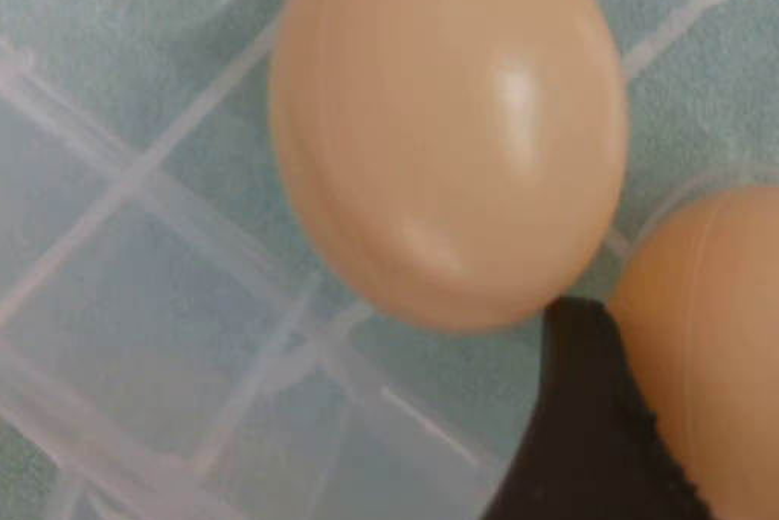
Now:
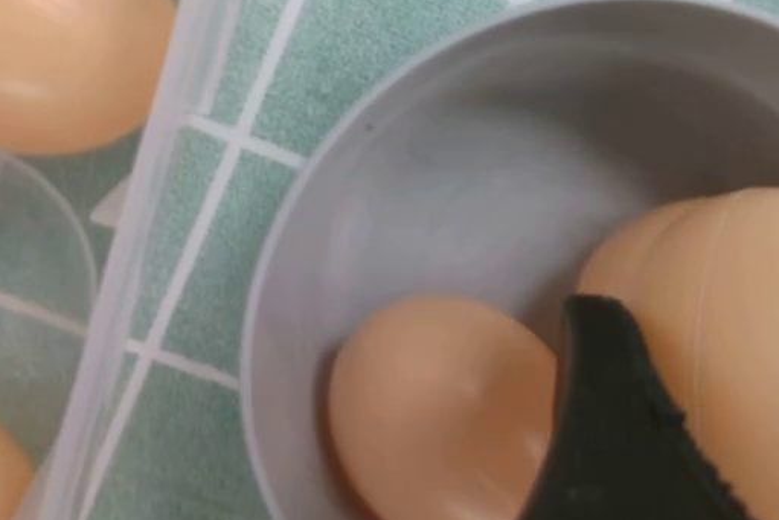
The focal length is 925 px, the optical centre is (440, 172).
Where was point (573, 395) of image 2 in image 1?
on the gripper
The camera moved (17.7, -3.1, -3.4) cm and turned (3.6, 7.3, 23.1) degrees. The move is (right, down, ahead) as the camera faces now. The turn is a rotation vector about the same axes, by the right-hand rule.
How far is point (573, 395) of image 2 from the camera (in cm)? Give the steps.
In image 1: it moves with the camera, so can't triangulate
Estimated depth ≈ 8.7 cm
